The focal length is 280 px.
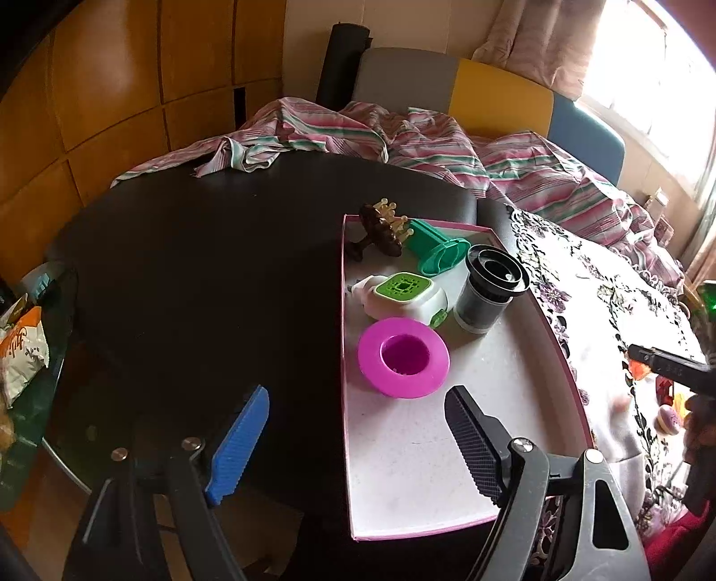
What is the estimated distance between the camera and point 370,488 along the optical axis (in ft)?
0.49

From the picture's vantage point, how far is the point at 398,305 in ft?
0.62

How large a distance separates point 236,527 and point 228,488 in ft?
0.37

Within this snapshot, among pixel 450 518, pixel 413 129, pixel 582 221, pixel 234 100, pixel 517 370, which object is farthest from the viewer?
pixel 234 100

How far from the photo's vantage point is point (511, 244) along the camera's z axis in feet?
1.16

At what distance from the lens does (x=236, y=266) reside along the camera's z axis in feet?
0.92

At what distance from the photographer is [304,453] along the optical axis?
0.547ft

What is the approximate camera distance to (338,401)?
195 mm

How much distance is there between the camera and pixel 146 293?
24.4cm

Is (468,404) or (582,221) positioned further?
(582,221)

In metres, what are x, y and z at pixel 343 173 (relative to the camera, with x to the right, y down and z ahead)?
(-0.023, -0.258, 0.463)

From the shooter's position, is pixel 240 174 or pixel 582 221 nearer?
pixel 240 174

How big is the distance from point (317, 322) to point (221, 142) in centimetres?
46.1

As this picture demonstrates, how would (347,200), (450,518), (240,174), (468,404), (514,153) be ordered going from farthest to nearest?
(514,153) > (240,174) > (347,200) > (450,518) > (468,404)

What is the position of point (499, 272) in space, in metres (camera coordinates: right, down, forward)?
(0.118, -0.033, 0.202)

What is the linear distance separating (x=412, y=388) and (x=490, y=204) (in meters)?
0.45

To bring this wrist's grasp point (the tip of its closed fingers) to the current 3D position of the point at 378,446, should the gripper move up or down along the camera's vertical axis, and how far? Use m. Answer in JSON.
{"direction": "down", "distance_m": 0.055}

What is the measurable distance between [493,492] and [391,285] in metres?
0.17

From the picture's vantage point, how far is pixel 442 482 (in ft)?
0.50

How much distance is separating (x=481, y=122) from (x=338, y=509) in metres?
1.09

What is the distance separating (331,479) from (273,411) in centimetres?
6.4

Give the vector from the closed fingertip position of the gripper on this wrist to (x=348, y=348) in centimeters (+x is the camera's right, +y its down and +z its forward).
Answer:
(-0.6, -0.6, 8.6)

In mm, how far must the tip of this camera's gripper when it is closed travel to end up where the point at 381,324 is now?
56

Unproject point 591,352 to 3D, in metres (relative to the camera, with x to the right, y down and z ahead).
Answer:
(0.282, 0.048, 0.237)

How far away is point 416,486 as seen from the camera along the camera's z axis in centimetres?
15.1

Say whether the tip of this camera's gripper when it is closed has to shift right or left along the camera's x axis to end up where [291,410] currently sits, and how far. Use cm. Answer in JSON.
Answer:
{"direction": "left", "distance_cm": 4.7}

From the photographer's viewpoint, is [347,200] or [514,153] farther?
[514,153]
